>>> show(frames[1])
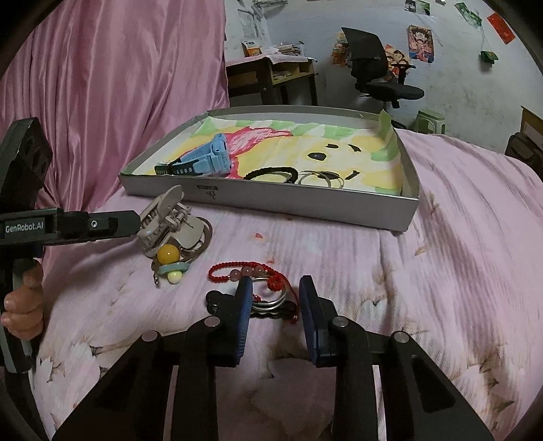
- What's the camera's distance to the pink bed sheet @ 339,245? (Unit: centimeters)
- 15.3cm.
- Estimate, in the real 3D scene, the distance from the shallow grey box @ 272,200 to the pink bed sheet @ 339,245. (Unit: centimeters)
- My estimate is 6.5cm.
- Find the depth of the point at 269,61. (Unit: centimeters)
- Roughly 70.7cm.
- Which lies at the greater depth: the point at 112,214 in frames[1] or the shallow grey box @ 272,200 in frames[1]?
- Looks like the shallow grey box @ 272,200 in frames[1].
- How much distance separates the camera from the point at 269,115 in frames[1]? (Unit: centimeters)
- I'd estimate 35.2cm.
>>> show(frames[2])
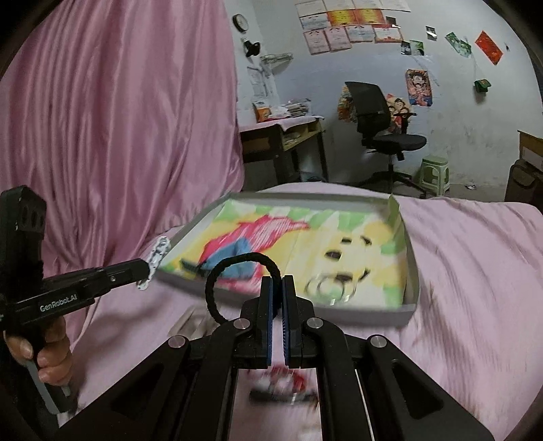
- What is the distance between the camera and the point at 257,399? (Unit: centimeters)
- Estimated at 13.1cm.
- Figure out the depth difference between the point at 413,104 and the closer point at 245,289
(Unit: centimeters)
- It's 108.9cm farther away.
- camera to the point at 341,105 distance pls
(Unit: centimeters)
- The depth is 165.2cm.
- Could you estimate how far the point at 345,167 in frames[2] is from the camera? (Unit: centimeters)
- 195.7cm, roughly.
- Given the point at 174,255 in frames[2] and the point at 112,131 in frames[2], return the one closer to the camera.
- The point at 174,255 in frames[2], it seems.
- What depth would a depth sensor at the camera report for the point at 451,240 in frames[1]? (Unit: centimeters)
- 12.8cm, roughly.
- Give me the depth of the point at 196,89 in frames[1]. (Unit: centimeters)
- Roughly 71.1cm from the viewpoint.
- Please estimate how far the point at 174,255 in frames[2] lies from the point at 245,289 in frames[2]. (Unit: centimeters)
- Around 15.2cm.
